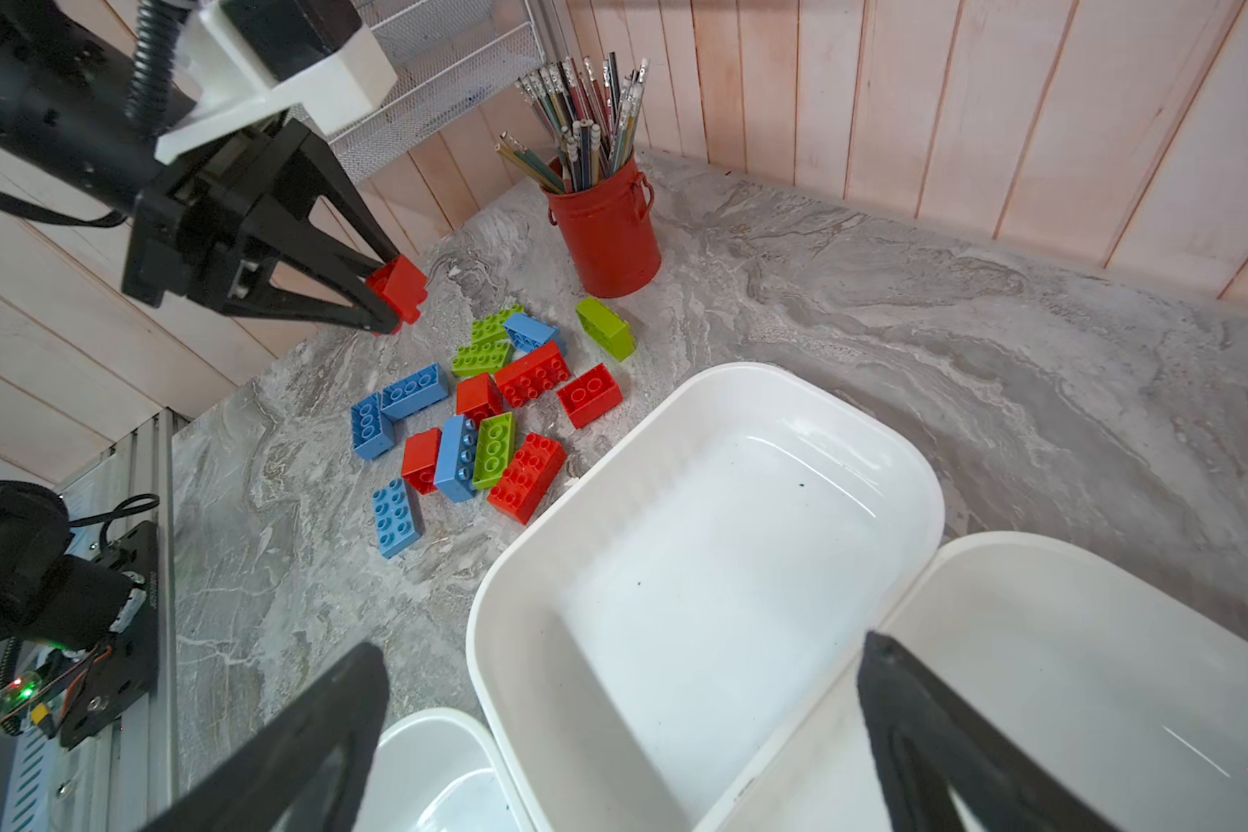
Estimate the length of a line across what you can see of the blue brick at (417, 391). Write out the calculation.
Real size ≈ 7.6 cm
Opposite edges: (381, 409), (446, 377)
Apparent size = √((446 - 381)² + (409 - 377)²) = 72 px
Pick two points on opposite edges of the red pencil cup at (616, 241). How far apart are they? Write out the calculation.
Real size ≈ 10.9 cm
Opposite edges: (593, 187), (638, 289)
Apparent size = √((638 - 593)² + (289 - 187)²) = 111 px
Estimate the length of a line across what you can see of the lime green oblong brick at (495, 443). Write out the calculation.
Real size ≈ 6.6 cm
Opposite edges: (490, 487), (499, 415)
Apparent size = √((499 - 490)² + (487 - 415)²) = 73 px
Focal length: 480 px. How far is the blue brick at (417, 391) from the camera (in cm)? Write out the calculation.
Distance = focal length × real size / apparent size = 480 × 7.6 / 72 = 50.7 cm
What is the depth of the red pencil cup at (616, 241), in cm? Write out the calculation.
Distance = focal length × real size / apparent size = 480 × 10.9 / 111 = 47.1 cm
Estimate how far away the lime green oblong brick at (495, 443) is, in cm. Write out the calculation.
Distance = focal length × real size / apparent size = 480 × 6.6 / 73 = 43.4 cm
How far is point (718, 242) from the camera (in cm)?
51.3
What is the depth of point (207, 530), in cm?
48.5
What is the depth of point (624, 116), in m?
0.40
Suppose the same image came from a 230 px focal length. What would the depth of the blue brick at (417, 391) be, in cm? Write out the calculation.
Distance = focal length × real size / apparent size = 230 × 7.6 / 72 = 24.3 cm
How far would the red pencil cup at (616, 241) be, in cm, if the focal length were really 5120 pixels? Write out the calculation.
Distance = focal length × real size / apparent size = 5120 × 10.9 / 111 = 502.8 cm
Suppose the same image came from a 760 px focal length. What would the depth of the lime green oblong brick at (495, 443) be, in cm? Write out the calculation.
Distance = focal length × real size / apparent size = 760 × 6.6 / 73 = 68.7 cm
